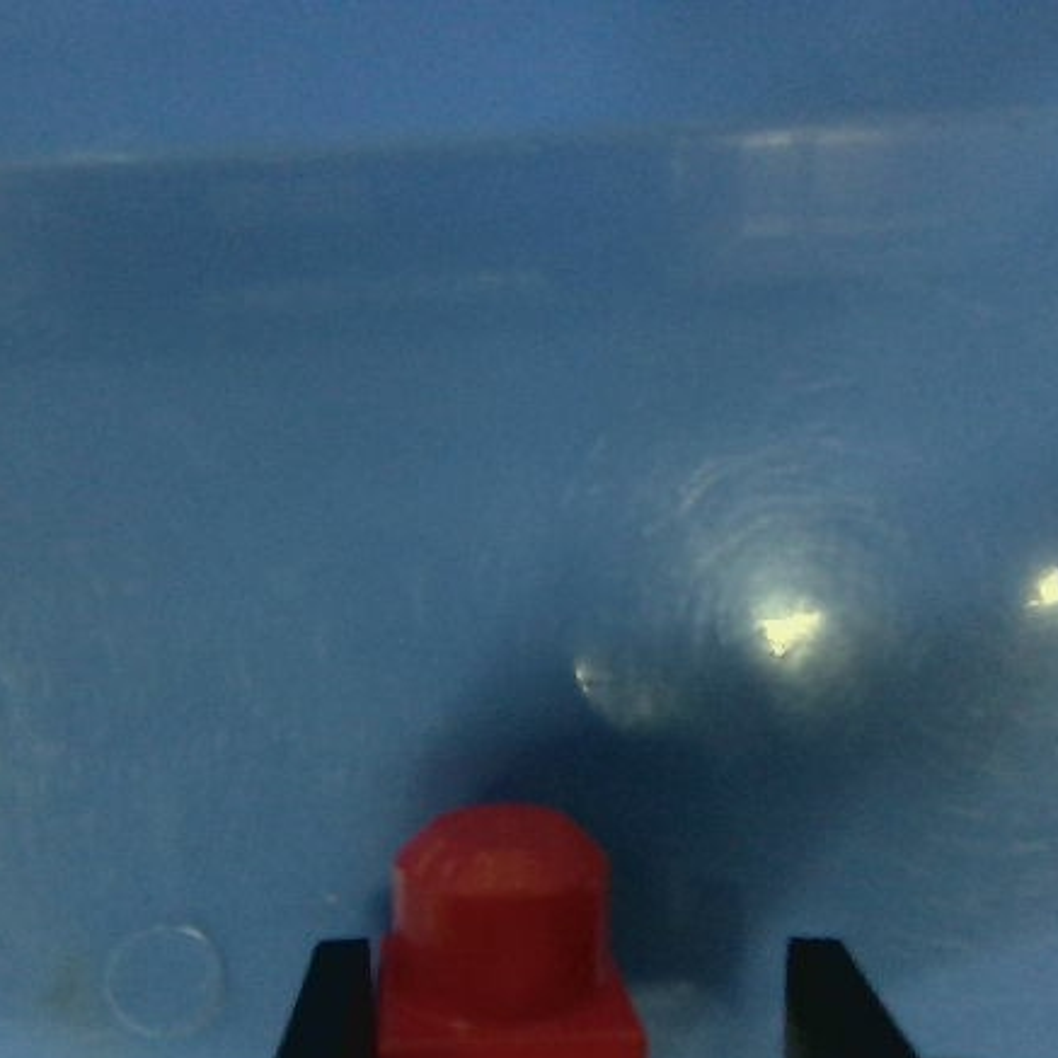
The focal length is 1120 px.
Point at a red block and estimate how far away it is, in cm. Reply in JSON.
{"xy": [509, 1030], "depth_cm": 13.0}
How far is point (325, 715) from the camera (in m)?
0.154
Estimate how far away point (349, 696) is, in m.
0.154
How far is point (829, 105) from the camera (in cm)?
14.7
